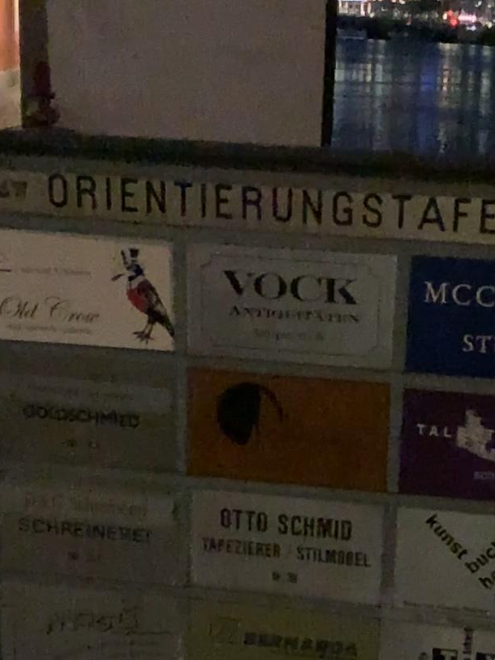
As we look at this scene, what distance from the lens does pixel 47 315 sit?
2.13 meters

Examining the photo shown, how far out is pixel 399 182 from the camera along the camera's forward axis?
195 cm

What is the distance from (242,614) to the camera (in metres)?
2.16

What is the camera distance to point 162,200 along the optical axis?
2049mm

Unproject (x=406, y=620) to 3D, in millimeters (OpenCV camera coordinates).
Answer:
(260, 479, 2089)

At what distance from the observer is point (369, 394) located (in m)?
2.02

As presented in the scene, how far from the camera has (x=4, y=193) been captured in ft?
6.93

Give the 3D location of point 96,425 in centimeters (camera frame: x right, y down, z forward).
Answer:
(-25, 16, 217)

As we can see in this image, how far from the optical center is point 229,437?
2.10 meters

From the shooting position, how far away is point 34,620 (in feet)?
7.48

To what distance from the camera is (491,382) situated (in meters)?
1.96

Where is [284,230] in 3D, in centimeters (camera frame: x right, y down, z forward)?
(6, -15, 201)
